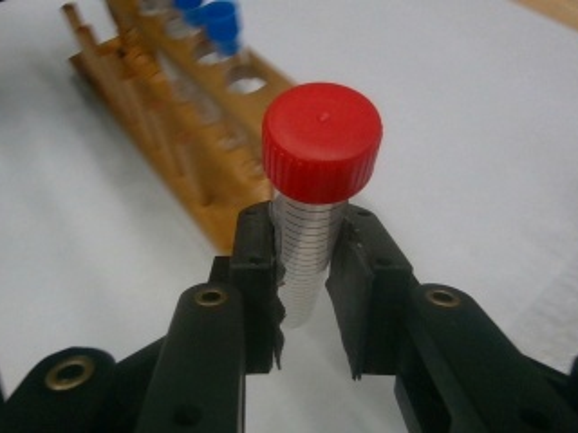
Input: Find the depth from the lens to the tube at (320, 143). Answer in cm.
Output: 5.7 centimetres.
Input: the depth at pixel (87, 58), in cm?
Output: 27.9 centimetres.
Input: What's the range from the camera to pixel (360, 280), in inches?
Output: 3.0 inches.
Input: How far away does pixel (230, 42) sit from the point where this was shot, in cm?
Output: 17.0 centimetres.
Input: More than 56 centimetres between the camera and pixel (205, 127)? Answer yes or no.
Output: No.
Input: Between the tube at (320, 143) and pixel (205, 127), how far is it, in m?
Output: 0.230 metres.
